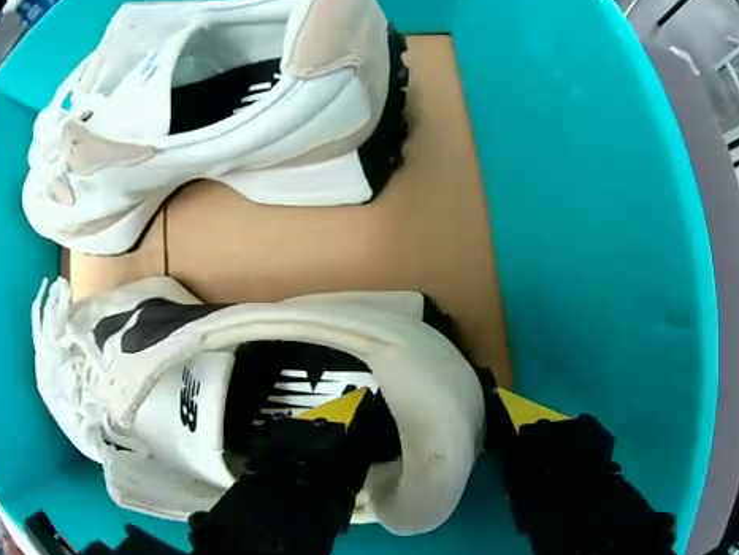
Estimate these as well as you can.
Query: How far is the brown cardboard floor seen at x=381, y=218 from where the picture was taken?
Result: 18.6 centimetres.
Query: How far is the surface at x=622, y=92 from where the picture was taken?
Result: 5.9 centimetres.
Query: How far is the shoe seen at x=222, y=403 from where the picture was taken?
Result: 10.0 centimetres.
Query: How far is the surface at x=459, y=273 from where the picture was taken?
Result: 18.2 centimetres.
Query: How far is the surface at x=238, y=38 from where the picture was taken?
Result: 13.2 centimetres.
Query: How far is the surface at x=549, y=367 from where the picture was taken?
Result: 13.1 centimetres.
